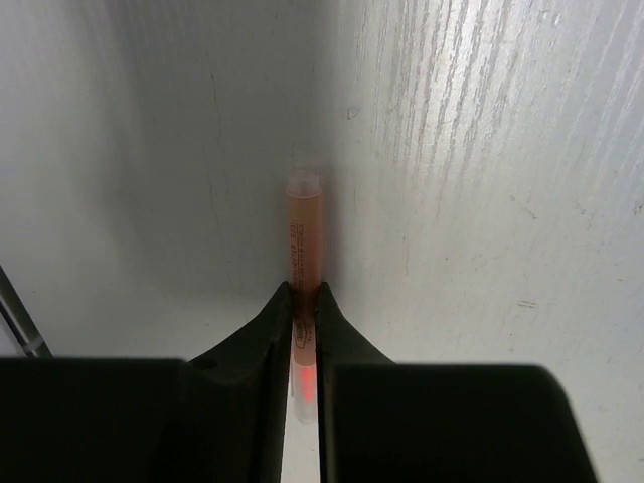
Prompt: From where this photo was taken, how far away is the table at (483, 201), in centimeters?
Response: The z-distance from the camera to the table at (483, 201) is 12.3 centimeters.

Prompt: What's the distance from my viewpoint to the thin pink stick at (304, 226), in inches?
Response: The estimated depth of the thin pink stick at (304, 226) from the camera is 4.9 inches.

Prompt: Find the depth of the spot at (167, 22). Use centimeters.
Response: Relative to the camera, the spot at (167, 22) sits at a depth of 9.9 centimeters.

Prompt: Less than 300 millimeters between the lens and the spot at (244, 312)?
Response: Yes.

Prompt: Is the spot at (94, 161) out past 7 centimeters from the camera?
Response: Yes.

